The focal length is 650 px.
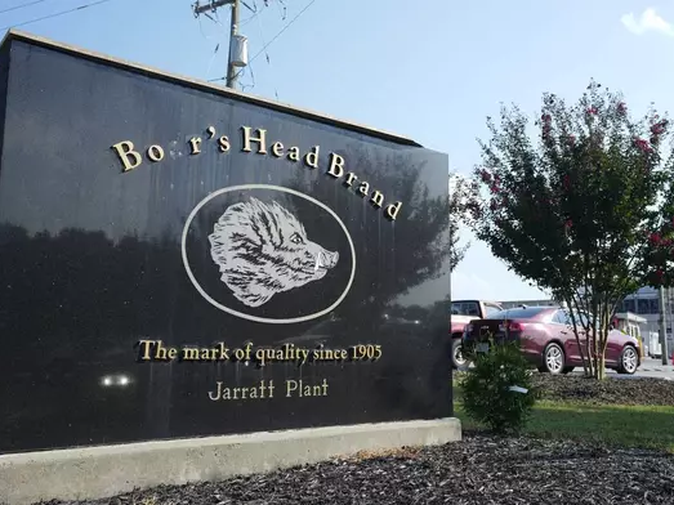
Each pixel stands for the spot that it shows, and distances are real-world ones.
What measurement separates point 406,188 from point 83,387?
343 centimetres

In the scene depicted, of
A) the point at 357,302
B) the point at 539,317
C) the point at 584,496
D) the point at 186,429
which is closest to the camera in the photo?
the point at 584,496

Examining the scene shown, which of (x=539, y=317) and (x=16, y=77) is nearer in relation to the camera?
(x=16, y=77)

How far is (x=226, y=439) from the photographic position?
4725 mm

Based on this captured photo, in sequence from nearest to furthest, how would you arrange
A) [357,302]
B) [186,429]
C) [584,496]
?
[584,496] < [186,429] < [357,302]

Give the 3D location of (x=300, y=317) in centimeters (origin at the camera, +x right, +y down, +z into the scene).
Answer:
(-30, 53, 533)

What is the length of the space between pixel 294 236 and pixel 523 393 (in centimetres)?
285

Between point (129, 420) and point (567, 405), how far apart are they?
6.93 metres

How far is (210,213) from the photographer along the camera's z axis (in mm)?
4896

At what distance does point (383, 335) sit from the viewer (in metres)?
5.83

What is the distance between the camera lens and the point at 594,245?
36.2 feet

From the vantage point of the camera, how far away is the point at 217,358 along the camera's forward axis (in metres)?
4.81

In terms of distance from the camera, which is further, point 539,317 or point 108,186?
point 539,317

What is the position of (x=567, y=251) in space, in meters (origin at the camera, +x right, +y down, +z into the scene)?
(3.98, -0.01, 11.09)

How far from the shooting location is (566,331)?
1397cm

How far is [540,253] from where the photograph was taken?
1125cm

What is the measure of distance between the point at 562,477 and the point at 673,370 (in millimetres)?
19242

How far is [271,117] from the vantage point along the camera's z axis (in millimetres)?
5389

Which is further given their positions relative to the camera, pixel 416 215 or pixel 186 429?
pixel 416 215

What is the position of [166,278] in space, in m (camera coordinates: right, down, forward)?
(-1.21, 0.19, 4.62)

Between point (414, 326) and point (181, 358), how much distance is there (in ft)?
7.68

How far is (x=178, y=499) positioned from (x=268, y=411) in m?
1.13

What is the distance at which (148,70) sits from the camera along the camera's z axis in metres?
4.71
